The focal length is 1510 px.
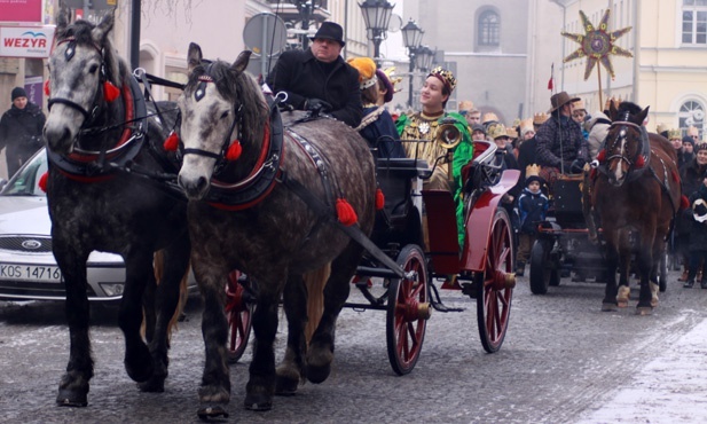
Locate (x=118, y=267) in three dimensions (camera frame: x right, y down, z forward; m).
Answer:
(-1.78, 0.42, 11.41)

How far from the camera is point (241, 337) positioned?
10.0 metres

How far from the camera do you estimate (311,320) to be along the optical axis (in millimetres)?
9195

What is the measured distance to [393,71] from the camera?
45.8 feet

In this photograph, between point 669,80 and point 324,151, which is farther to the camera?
point 669,80

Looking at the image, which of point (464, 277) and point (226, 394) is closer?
point (226, 394)

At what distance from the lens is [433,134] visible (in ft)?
35.3

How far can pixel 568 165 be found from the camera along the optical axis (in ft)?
54.7

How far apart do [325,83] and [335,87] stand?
7cm

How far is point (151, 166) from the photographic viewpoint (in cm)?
834

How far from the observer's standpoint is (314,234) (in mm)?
8305

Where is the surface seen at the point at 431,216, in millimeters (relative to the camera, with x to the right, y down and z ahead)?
(530, 27, 10250)

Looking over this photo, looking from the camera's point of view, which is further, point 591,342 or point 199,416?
point 591,342

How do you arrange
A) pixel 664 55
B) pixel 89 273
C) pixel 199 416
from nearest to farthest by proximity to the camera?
pixel 199 416 < pixel 89 273 < pixel 664 55

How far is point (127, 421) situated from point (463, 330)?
5029 mm

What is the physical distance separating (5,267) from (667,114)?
49741mm

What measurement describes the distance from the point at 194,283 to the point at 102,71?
14.8 feet

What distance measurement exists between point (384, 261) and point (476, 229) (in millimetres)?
1677

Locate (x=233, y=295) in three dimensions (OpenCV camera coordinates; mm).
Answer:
(-796, 550, 9969)

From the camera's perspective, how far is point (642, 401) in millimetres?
8711

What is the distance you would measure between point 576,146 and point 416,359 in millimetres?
7456

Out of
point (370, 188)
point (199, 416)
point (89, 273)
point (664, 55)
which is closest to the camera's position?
point (199, 416)

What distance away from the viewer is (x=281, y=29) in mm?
16125
